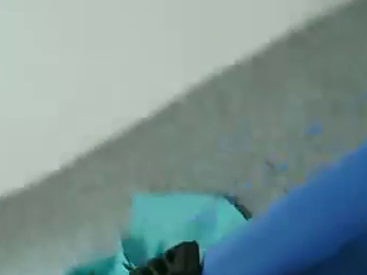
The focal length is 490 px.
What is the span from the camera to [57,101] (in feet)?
1.867

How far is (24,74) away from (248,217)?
27.8 cm

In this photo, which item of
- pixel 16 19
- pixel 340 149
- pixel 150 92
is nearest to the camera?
pixel 340 149

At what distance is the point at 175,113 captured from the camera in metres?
0.563

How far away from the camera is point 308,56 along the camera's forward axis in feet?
1.632

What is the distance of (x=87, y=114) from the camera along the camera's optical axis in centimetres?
59.1

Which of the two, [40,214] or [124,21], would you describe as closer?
[124,21]

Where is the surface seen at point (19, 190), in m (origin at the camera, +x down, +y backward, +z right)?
(0.068, -0.658, -0.210)

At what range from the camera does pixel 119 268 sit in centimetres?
44.2

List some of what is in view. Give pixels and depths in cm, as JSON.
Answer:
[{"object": "teal shirt", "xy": [159, 229], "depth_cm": 45.8}]

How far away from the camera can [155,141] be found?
55.8 cm

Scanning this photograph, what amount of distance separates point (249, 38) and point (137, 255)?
25.8 cm

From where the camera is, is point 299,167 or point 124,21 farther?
point 124,21

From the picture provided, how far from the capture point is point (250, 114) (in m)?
0.497

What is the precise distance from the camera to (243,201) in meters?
0.442

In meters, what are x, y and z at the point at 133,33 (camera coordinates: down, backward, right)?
(-0.105, -0.516, -0.050)

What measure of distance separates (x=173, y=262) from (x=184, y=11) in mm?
413
